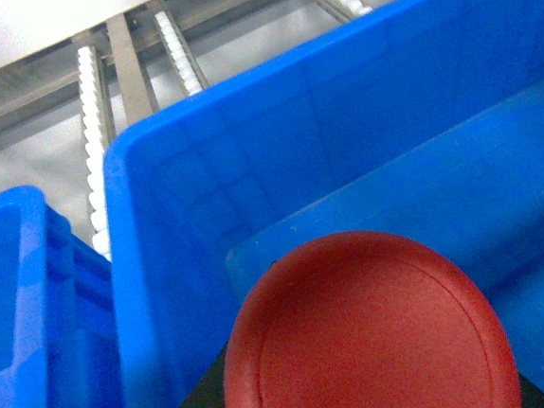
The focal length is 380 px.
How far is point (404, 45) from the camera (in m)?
0.287
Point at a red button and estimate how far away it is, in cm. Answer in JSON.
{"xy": [372, 328], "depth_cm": 6.3}
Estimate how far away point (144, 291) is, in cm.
17.6
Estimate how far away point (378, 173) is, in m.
0.378
